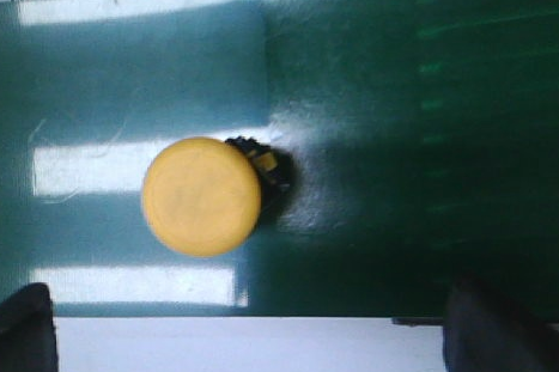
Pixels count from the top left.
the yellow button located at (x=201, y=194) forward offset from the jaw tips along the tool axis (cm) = 6.8
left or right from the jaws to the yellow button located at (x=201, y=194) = left
